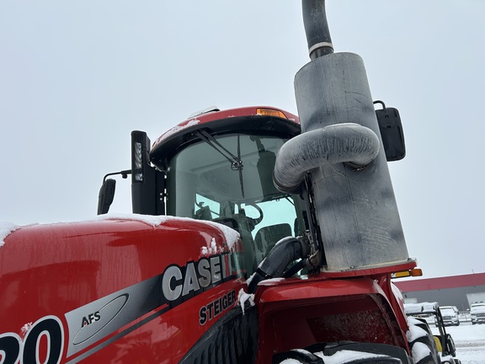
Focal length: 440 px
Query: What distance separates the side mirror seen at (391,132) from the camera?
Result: Its depth is about 3.41 meters.
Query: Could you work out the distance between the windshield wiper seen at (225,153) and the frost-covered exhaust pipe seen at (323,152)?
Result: Close to 1.17 meters.
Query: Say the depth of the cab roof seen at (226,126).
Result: That's 3.77 meters.
